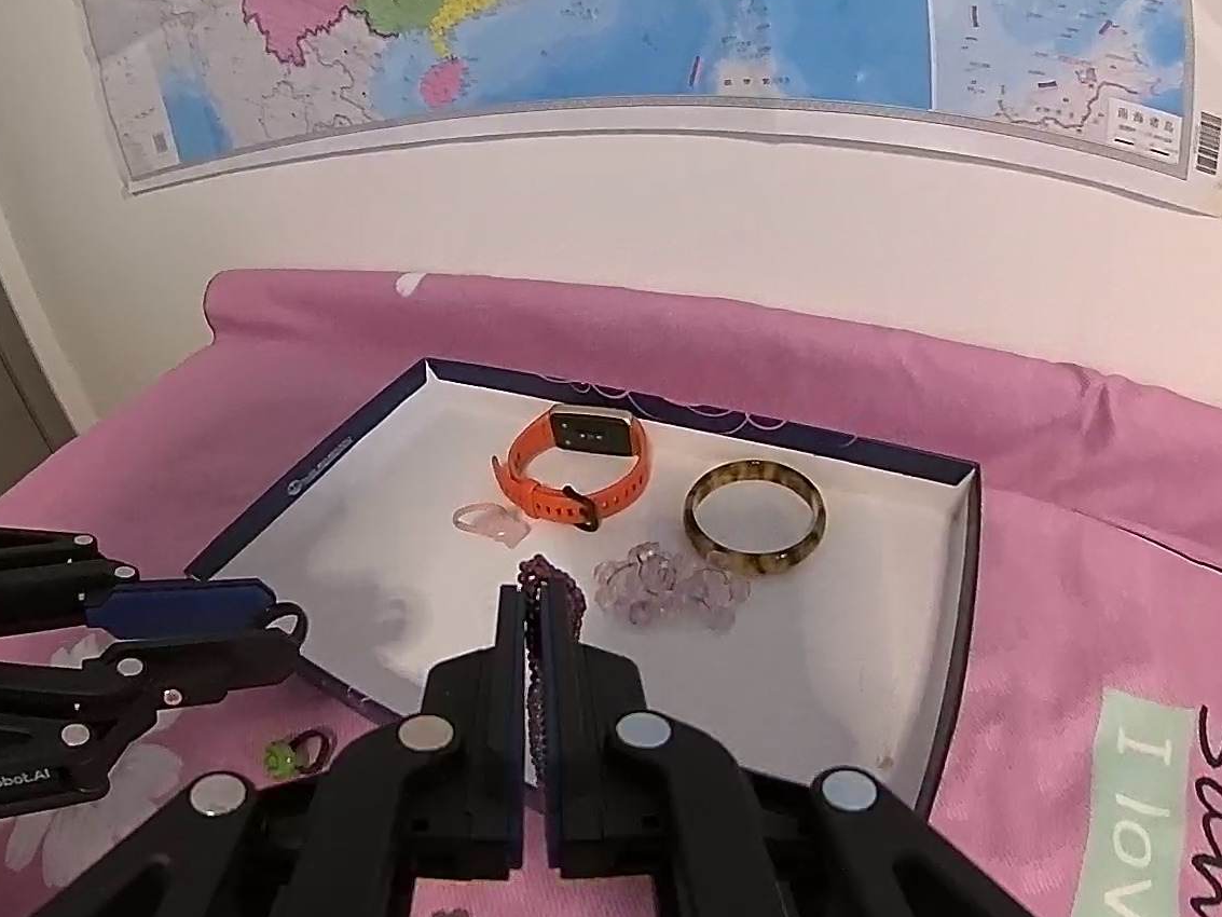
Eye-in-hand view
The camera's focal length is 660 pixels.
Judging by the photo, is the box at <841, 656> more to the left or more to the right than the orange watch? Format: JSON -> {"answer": "right"}
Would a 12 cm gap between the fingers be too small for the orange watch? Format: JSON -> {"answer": false}
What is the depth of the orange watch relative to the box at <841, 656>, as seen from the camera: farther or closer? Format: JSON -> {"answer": "farther"}
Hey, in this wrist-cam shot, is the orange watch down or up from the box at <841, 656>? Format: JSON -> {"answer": "up"}
